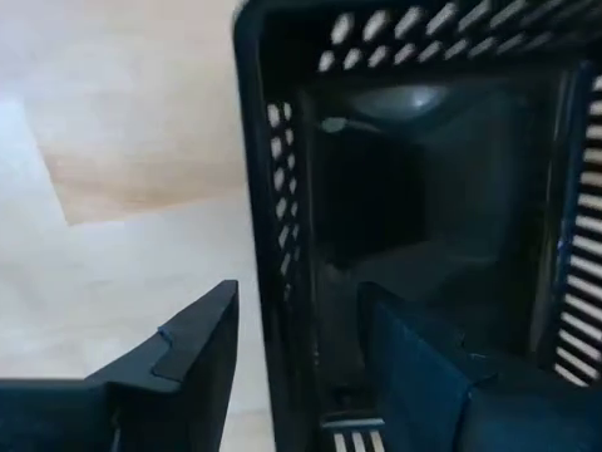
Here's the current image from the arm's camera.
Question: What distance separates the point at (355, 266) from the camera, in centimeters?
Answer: Close to 14.5 centimeters.

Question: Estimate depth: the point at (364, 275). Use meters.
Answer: The depth is 0.147 meters.

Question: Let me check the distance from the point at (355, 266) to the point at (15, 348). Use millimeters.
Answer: It's about 137 millimeters.

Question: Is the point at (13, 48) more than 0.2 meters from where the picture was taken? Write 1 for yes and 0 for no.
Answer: 0

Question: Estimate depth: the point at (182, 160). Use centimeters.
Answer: Maybe 13.4 centimeters.

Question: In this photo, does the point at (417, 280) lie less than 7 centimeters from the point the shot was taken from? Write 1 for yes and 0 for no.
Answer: 0

